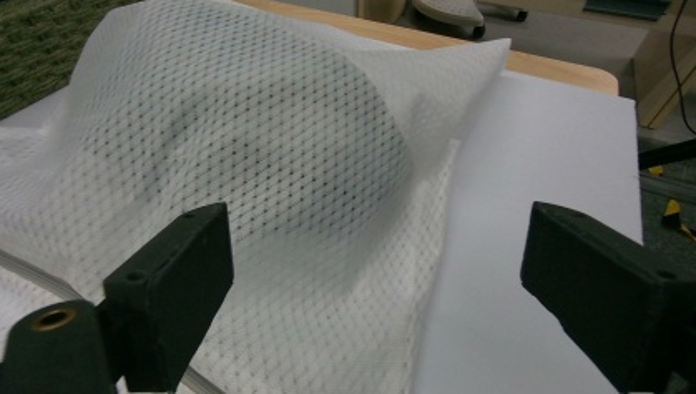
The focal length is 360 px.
> When you look at this picture and think about how far things are from the camera, which would you say is nearer, the spot at 341,226 or the spot at 537,235?
spot at 537,235
> the depth at the spot at 522,68 in cm?
43.5
> So how far away from us is the spot at 125,275 in this picture in cm?
6.4
> What's the distance to the spot at 235,30 from the camera position in cm?
21.7
> Depth estimate for the spot at 288,147, please. In cm, please.
20.0
> Along the viewing direction, how far away is the spot at 175,201 in cm?
19.8
